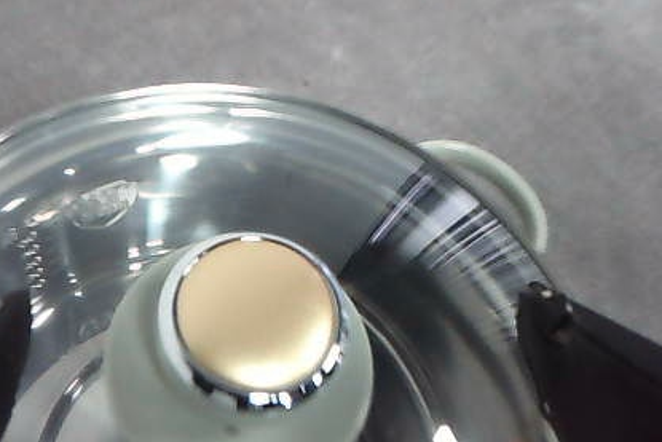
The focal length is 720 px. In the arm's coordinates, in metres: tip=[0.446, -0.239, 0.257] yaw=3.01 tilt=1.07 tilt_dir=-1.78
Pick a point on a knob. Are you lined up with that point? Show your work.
Knob: at (243, 377)
Spot straight below the gripper: (250, 416)
Gap right in the image: about -0.002 m
Gap up in the image: about 0.008 m
Image right, in the arm's axes = (cos(yaw), sin(yaw)) = (cos(3.01), sin(3.01)) = (-0.991, 0.131)
Image up, in the arm's axes = (-sin(yaw), cos(yaw)) = (-0.131, -0.991)
Move = gap right * image right + gap up * image up = -0.002 * (-0.991, 0.131) + 0.008 * (-0.131, -0.991) = (0.001, -0.008) m
Goal = tip + move = (0.446, -0.239) + (0.001, -0.008) = (0.447, -0.247) m
Length of the move = sqrt(0.001^2 + (-0.008)^2) = 0.008 m
Lined up (within 0.02 m)? 0.008 < 0.02, so yes
